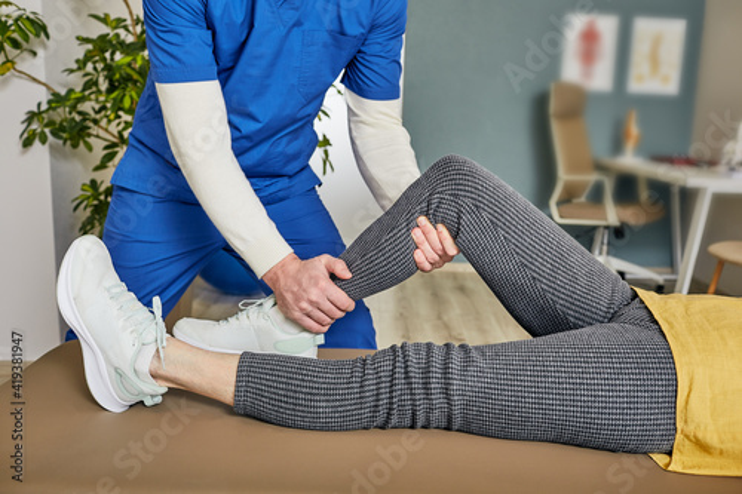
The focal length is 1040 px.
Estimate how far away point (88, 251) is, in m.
1.683
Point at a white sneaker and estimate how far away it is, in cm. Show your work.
Position in the image: (110, 327)
Opposite edges: (77, 239), (147, 405)
Apparent span = sqrt((147 - 77)^2 + (405 - 239)^2) = 180 px
Physical span ≈ 28.2 cm
Distance = focal length * physical span / apparent span = 1040 * 28.2 / 180 = 162.9 cm
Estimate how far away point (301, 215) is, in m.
2.057
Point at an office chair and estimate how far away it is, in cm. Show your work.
Position in the image: (586, 180)
Opposite edges: (551, 88), (661, 288)
Apparent span = sqrt((661 - 551)^2 + (288 - 88)^2) = 228 px
Physical span ≈ 101.1 cm
Distance = focal length * physical span / apparent span = 1040 * 101.1 / 228 = 461.2 cm
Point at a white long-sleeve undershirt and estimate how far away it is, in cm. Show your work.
Position in the image: (236, 190)
Opposite edges: (177, 160), (414, 163)
Apparent span = sqrt((414 - 177)^2 + (163 - 160)^2) = 237 px
Physical span ≈ 40.1 cm
Distance = focal length * physical span / apparent span = 1040 * 40.1 / 237 = 176.0 cm
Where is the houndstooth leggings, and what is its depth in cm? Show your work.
Position in the image: (502, 381)
Opposite edges: (244, 355), (665, 340)
Apparent span = sqrt((665 - 244)^2 + (355 - 340)^2) = 421 px
Physical span ≈ 63.3 cm
Distance = focal length * physical span / apparent span = 1040 * 63.3 / 421 = 156.4 cm
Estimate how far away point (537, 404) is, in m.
1.519
